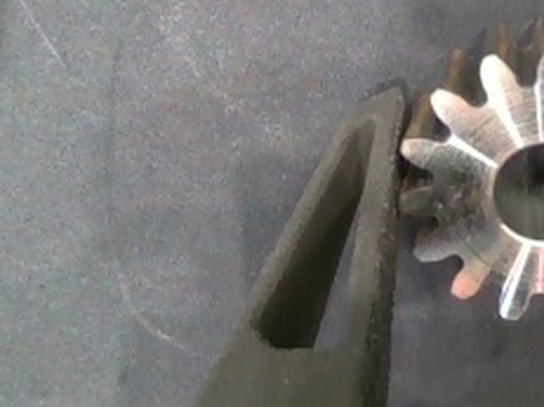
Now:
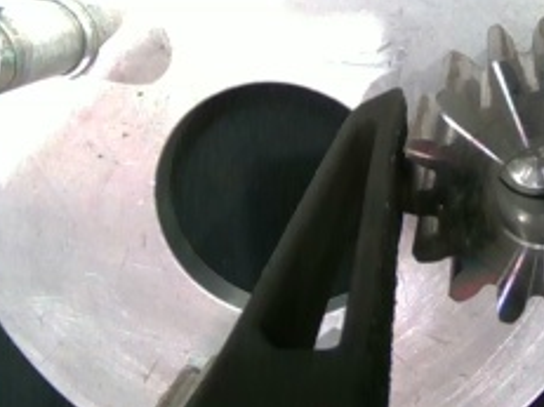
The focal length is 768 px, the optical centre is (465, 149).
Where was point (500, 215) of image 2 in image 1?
moved
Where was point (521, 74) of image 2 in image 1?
moved
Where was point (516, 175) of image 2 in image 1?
moved
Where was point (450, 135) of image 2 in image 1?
moved
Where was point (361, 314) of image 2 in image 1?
on the gripper
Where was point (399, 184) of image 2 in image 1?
on the gripper
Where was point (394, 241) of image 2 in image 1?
on the gripper
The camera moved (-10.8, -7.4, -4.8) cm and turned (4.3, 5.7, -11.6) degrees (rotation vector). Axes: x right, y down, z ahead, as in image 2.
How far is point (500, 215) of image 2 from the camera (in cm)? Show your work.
Match in image 1: it moved, so can't triangulate
Depth by eye: about 10.7 cm
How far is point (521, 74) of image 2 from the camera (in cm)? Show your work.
Match in image 1: it moved, so can't triangulate
Depth by eye: about 10.8 cm
